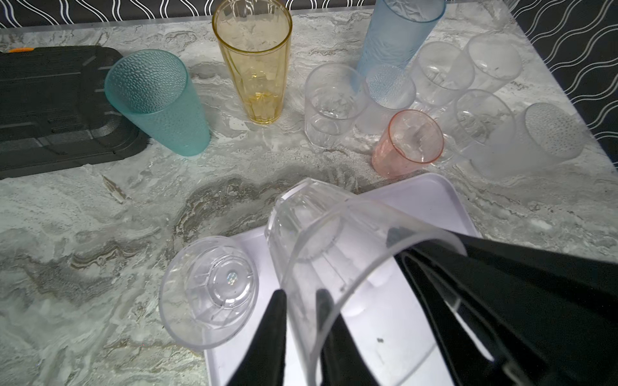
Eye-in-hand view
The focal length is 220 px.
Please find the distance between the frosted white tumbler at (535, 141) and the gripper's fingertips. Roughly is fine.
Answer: approx. 37cm
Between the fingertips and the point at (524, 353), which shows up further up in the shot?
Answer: the fingertips
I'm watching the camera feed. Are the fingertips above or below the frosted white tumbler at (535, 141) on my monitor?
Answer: below
